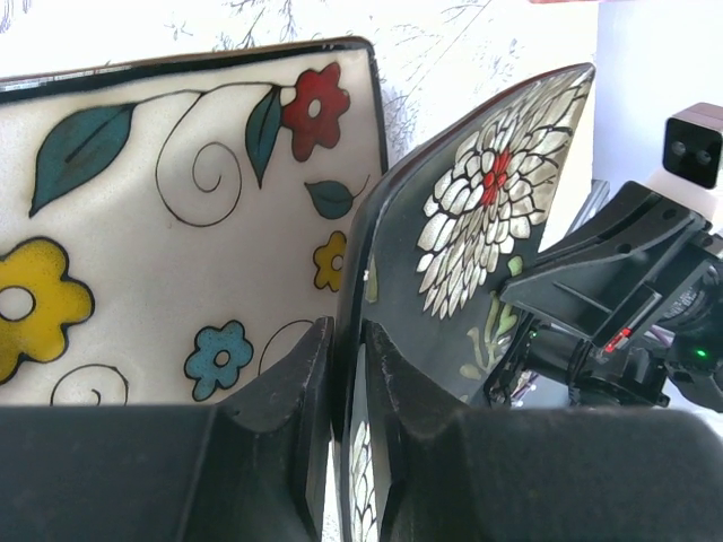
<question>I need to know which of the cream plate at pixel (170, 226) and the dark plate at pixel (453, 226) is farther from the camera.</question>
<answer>The dark plate</answer>
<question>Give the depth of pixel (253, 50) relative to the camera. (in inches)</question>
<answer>7.0 in</answer>
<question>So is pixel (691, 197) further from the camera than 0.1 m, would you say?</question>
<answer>Yes</answer>
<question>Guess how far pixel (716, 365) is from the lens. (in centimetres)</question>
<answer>33.0 cm</answer>
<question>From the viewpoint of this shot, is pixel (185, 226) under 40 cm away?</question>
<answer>Yes</answer>
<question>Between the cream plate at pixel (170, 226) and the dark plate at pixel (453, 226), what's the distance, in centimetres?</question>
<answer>11.6 cm</answer>
